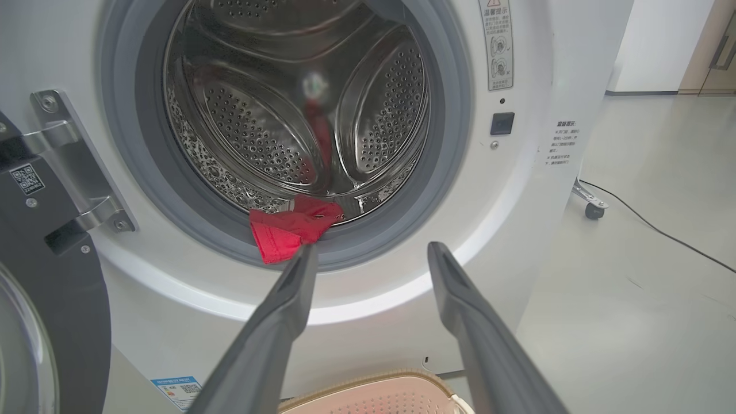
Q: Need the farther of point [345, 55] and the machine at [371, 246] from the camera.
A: Point [345, 55].
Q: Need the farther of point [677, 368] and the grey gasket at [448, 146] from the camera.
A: Point [677, 368].
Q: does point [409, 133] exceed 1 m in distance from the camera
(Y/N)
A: N.
